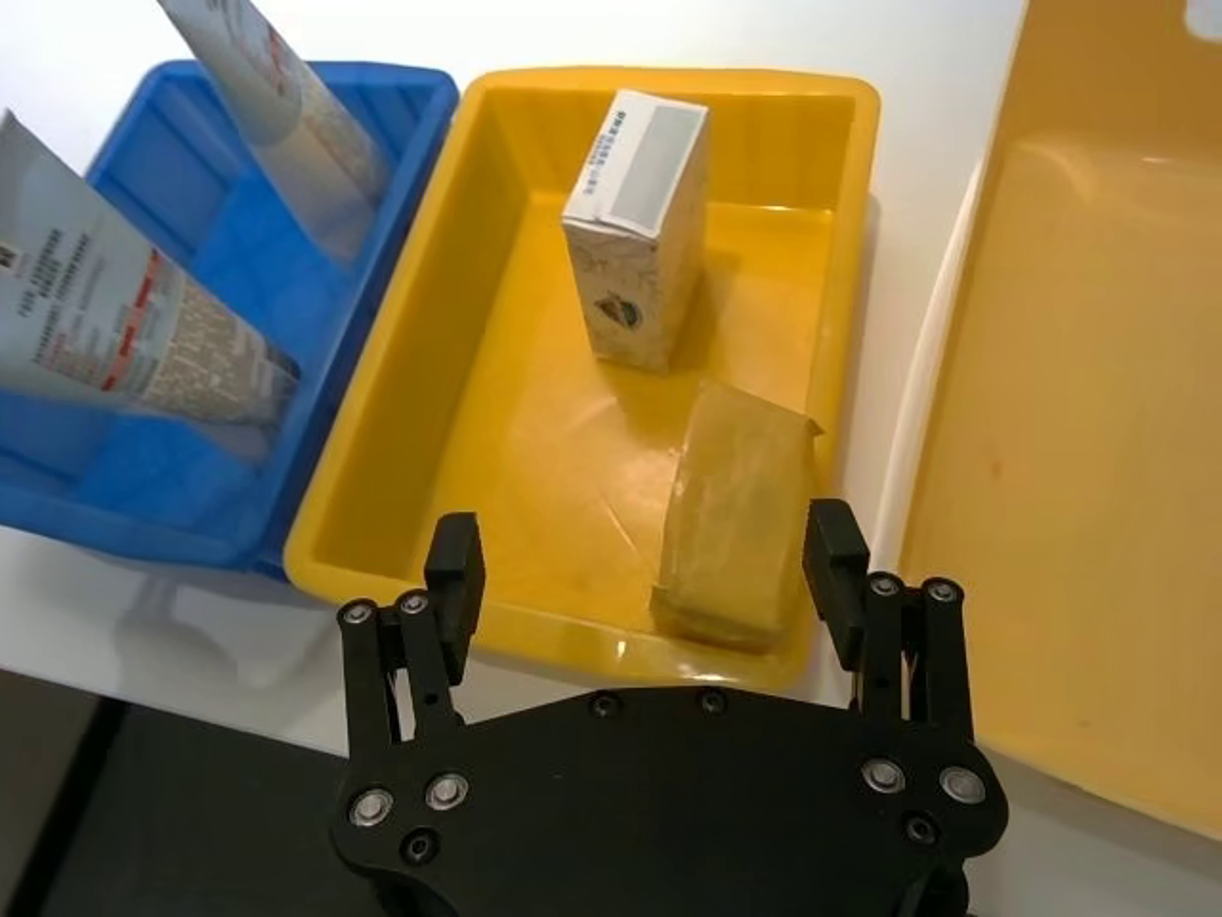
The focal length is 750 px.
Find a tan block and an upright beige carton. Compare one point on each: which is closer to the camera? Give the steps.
Tan block: at (736, 505), depth ≈ 20.5 cm
Upright beige carton: at (640, 230), depth ≈ 25.2 cm
Compare the depths: 20.5 < 25.2
Closer to the camera: tan block
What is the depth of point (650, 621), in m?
0.305
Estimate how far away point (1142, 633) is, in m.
0.279
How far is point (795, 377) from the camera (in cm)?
33.6
